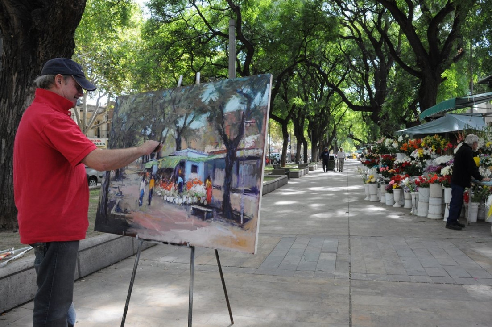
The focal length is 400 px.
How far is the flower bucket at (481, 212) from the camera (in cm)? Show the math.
Edges: (481, 201), (480, 220)
Actual size ~ 37.8 cm
Size in the image = sqrt((481 - 480)**2 + (220 - 201)**2) = 19 px
Depth = focal length * actual size / size in the image = 400 * 37.8 / 19 = 795.8 cm
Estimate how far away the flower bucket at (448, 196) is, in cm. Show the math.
Edges: (447, 187), (447, 203)
Actual size ~ 32.7 cm
Size in the image = 203 - 187 = 16 px
Depth = focal length * actual size / size in the image = 400 * 32.7 / 16 = 817.5 cm
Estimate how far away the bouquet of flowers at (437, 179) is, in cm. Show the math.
Edges: (428, 177), (444, 178)
Actual size ~ 33.6 cm
Size in the image = sqrt((444 - 428)**2 + (178 - 177)**2) = 16 px
Depth = focal length * actual size / size in the image = 400 * 33.6 / 16 = 840.0 cm
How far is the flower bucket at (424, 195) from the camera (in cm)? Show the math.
Edges: (424, 187), (424, 202)
Actual size ~ 32.5 cm
Size in the image = 202 - 187 = 15 px
Depth = focal length * actual size / size in the image = 400 * 32.5 / 15 = 866.7 cm
